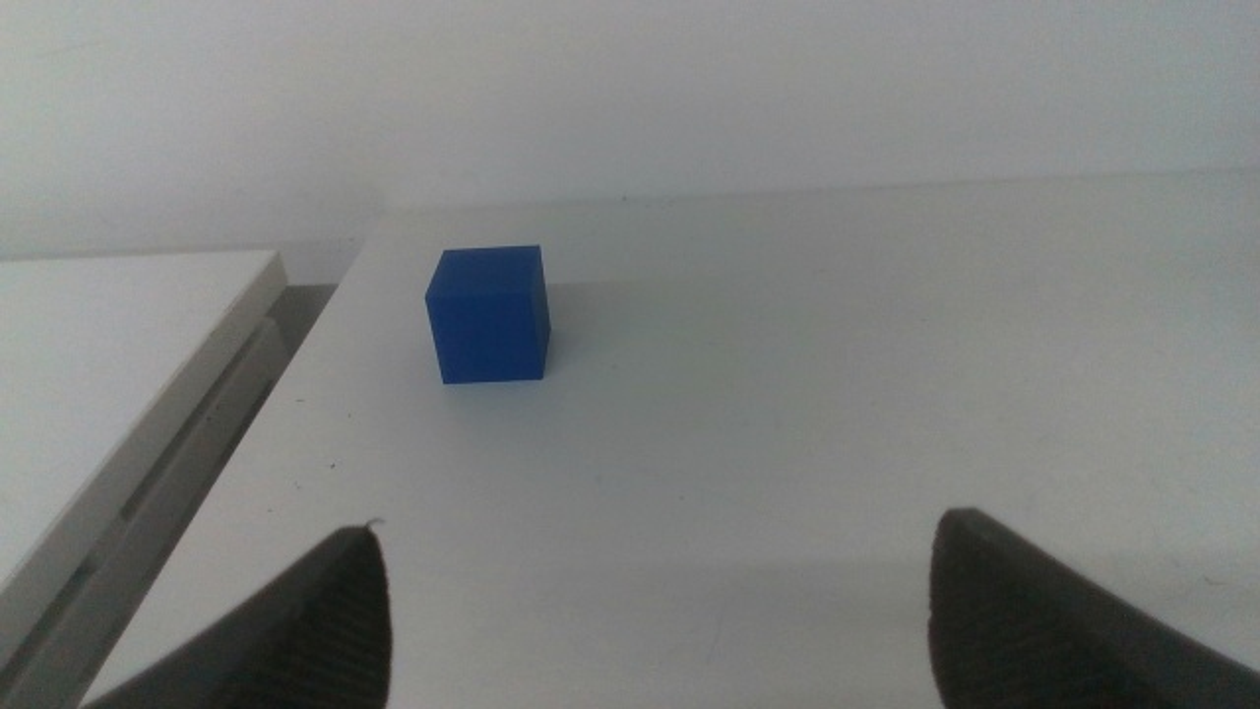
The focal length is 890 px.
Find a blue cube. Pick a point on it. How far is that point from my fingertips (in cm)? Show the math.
Where the fingertips would meet: at (659, 587), depth: about 11.9 cm
Blue cube: at (487, 286), depth: about 41.1 cm
Ahead = object depth - fingertip depth = 41.1 - 11.9 = 29.2 cm
Right of the fingertips: about -7.0 cm
Down from the fingertips: about -6.3 cm
Distance = sqrt(ahead^2 + right^2 + down^2) = sqrt(29.2^2 + (-7.0)^2 + (-6.3)^2) = 30.7 cm
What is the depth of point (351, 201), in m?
0.624
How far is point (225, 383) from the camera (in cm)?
49.8
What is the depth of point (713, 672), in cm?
28.9
